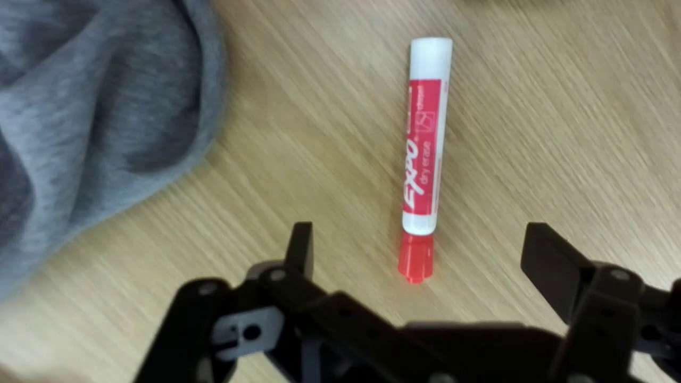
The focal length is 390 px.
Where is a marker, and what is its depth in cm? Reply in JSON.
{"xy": [431, 48], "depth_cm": 16.9}
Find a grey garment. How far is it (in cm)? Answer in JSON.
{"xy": [112, 64], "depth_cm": 13.5}
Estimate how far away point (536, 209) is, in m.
0.20
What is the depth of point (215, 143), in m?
0.20
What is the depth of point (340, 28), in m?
0.18
